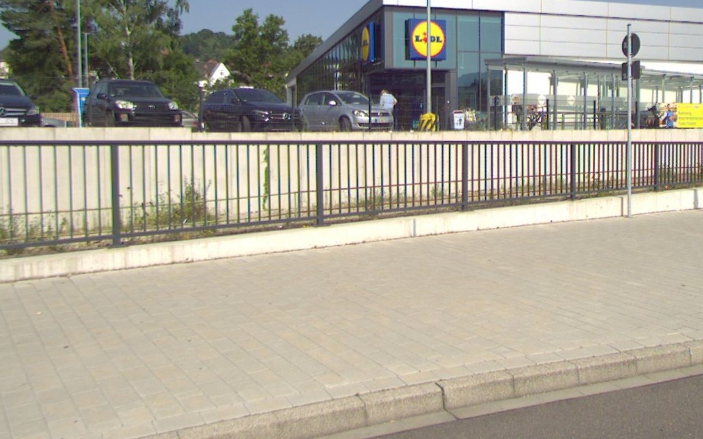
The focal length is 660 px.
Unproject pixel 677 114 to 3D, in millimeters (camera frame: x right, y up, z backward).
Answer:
(13779, 4213, -26576)

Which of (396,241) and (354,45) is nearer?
(396,241)

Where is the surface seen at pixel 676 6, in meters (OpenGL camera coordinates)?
(18.58, 11.62, -35.45)

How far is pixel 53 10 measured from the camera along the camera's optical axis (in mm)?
74084

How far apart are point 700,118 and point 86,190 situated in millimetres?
24465

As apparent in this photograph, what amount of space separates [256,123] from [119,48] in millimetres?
63799

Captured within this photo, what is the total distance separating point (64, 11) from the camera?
73.7 meters

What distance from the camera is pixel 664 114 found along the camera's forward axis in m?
26.2

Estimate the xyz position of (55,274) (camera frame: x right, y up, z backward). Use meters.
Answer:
(-2.88, -0.50, -6.87)

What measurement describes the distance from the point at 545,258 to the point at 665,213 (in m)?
5.38

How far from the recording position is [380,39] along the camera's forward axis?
32621 mm

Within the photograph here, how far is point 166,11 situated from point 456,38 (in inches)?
2136

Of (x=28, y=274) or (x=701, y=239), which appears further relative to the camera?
(x=701, y=239)

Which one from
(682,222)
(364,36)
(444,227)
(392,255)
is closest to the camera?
(392,255)

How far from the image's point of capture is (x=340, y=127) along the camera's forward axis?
62.8 ft

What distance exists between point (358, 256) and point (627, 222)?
522 cm

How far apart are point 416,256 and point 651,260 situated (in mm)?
2743

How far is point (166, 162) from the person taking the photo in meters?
16.3

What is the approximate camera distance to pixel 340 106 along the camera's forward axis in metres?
21.5

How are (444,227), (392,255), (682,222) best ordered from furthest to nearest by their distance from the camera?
(682,222) → (444,227) → (392,255)

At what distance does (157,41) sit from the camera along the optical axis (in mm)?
74910

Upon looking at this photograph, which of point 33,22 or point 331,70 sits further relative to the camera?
point 33,22

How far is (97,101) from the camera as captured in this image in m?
15.4
